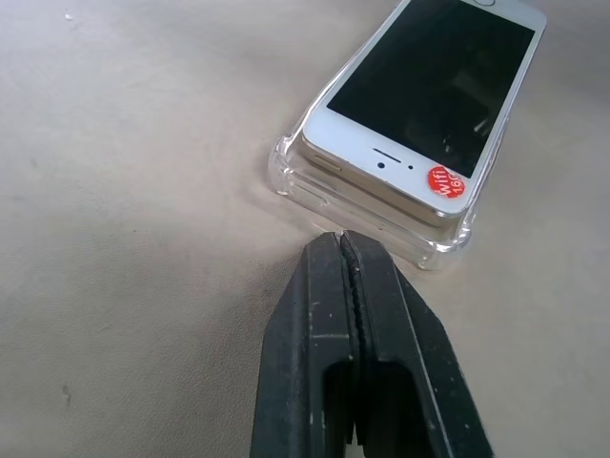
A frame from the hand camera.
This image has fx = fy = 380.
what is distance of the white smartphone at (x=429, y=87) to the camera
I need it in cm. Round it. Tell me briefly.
Maybe 13 cm.
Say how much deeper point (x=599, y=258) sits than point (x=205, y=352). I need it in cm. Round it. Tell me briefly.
Something like 3 cm.
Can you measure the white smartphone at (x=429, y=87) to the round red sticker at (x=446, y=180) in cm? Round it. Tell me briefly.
I'd say 4 cm.
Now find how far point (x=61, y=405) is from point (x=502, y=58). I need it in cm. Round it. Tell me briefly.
Somewhere around 17 cm.
